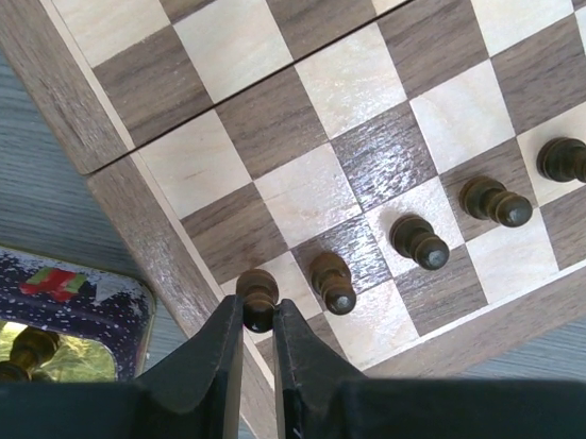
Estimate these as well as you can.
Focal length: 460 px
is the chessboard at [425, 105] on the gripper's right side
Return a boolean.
True
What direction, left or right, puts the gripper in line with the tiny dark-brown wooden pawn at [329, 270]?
Right
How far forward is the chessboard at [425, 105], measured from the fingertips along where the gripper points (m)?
0.060 meters
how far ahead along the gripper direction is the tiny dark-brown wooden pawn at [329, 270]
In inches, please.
0.8 inches
